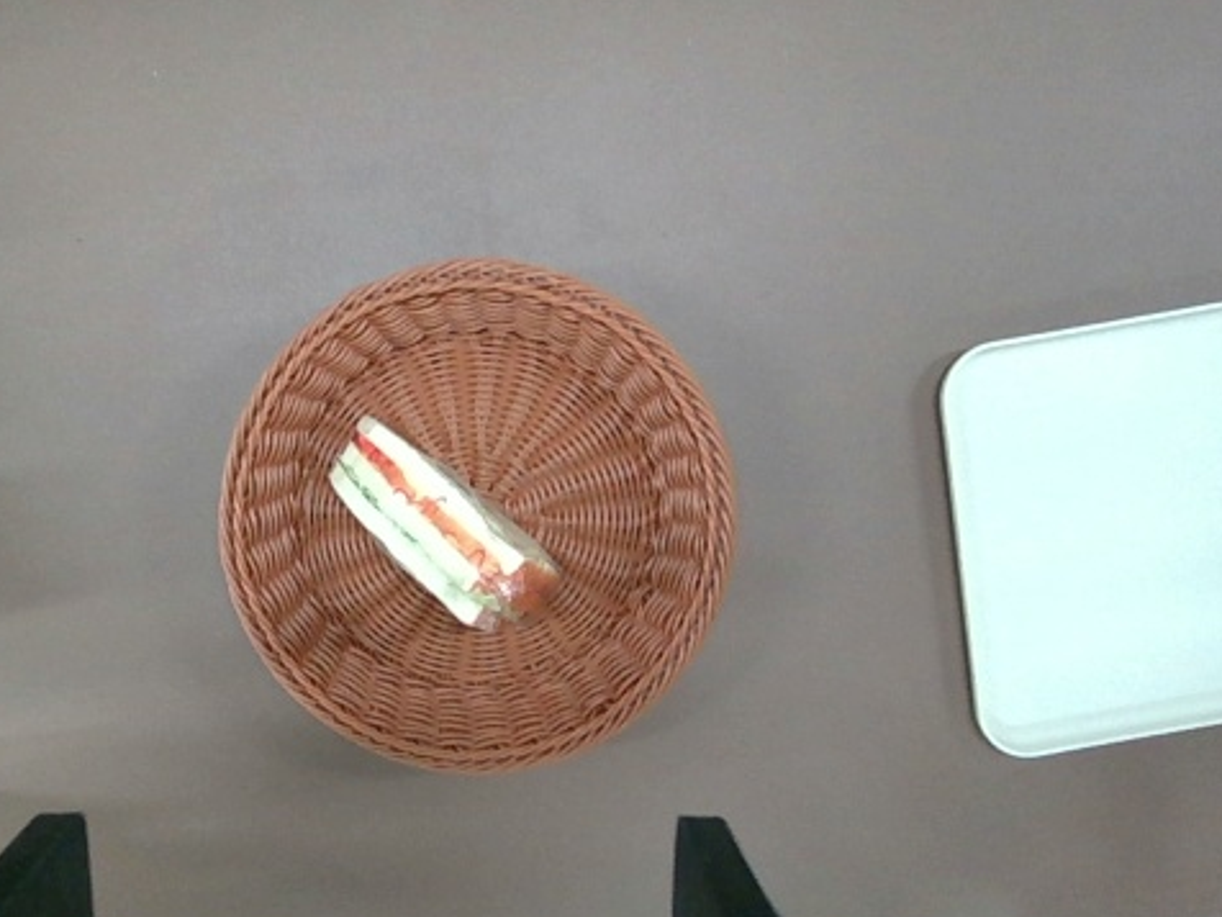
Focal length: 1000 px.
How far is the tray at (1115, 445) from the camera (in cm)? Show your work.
Real span ≈ 26.3 cm
Edge pixels: (1106, 325), (1151, 733)
Span in pixels = √((1151 − 1106)² + (733 − 325)²) = 410 px
Distance from the camera = focal length × real span / span in pixels = 1000 × 26.3 / 410 = 64.1 cm
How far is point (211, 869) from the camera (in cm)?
64.7
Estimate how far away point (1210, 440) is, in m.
0.617
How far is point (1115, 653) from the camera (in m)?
0.631
